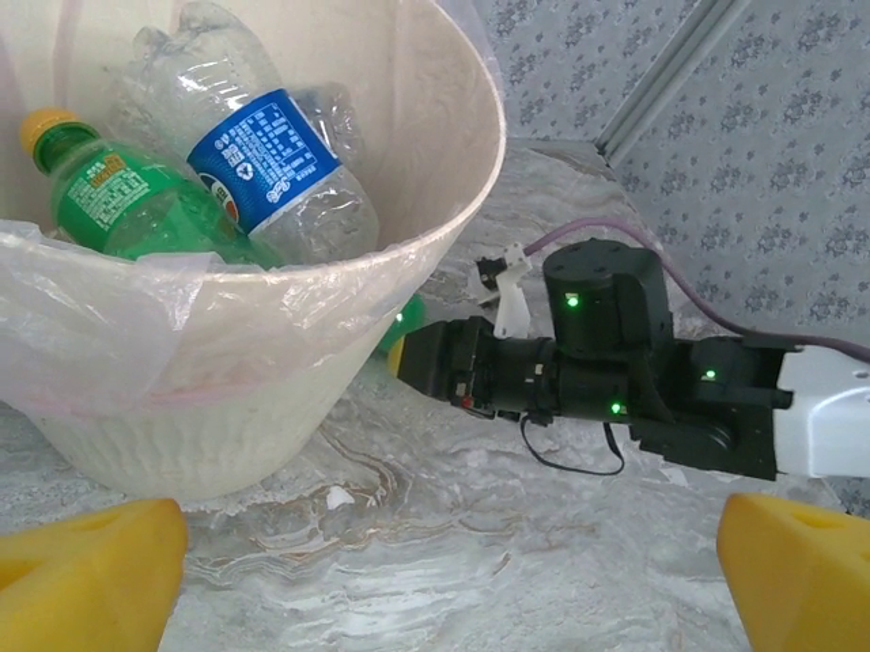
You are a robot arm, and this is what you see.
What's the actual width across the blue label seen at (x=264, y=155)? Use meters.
0.051 m
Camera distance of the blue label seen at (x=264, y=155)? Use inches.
8.8 in
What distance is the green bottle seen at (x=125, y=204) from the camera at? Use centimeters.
22.1 cm
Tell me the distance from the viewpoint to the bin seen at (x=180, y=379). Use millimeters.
182 mm
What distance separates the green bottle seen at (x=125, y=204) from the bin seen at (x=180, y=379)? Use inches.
3.6 in
